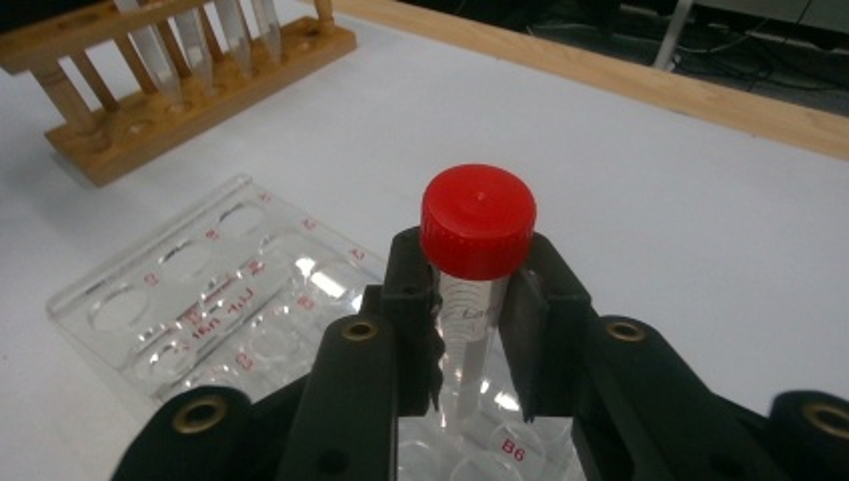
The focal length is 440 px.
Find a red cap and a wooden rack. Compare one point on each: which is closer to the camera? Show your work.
Red cap: at (479, 205), depth ≈ 6.4 cm
Wooden rack: at (111, 139), depth ≈ 29.1 cm
Comparison: 6.4 < 29.1
Closer: red cap
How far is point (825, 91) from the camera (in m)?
1.433
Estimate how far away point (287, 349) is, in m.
0.125
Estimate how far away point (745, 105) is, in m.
0.357
